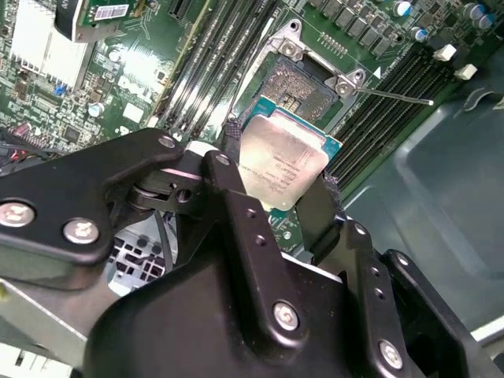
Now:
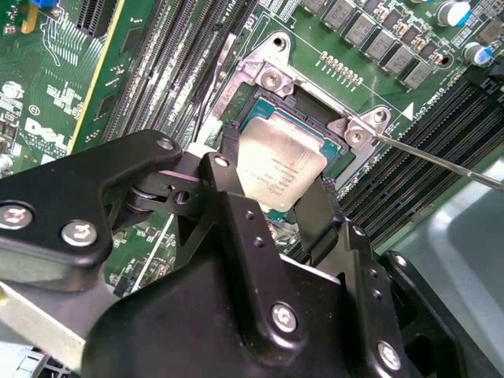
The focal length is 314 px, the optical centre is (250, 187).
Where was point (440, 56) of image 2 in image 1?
[396, 35]
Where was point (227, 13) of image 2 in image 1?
[262, 6]
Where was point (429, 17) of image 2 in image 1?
[388, 10]
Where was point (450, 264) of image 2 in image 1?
[405, 176]
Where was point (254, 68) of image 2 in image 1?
[278, 42]
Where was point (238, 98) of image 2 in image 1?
[266, 62]
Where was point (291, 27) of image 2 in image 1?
[302, 15]
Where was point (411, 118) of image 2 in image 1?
[379, 77]
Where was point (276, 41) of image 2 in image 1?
[292, 25]
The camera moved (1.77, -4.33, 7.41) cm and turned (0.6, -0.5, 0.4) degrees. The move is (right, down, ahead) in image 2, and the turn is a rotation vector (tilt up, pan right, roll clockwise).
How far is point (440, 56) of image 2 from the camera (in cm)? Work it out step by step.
Same point in image 1: (396, 35)
Lens distortion: small
With the camera's turn undone = (396, 35) rotated by (-0.6, 0.5, -0.4) degrees = (398, 37)
Parallax in x = 398 - 440 = -42 px
Pixels from centre = 398 - 250 = 148 px
Depth = (focal length * move right - pixels from centre * move ahead) / parallax = (314 * 1.77 - 148 * 7.41) / (-42) = (555.78 - 1096.68) / (-42) = -540.9 / (-42) = 12.9 cm
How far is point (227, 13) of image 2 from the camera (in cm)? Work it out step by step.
Same point in image 1: (262, 6)
Lens distortion: small
With the camera's turn undone = (262, 6) rotated by (-0.6, 0.5, -0.4) degrees = (263, 10)
Parallax in x = 263 - 227 = 36 px
Pixels from centre = 263 - 250 = 13 px
Depth = (focal length * move right - pixels from centre * move ahead) / parallax = (314 * 1.77 - 13 * 7.41) / 36 = (555.78 - 96.33) / 36 = 459.45 / 36 = 12.8 cm
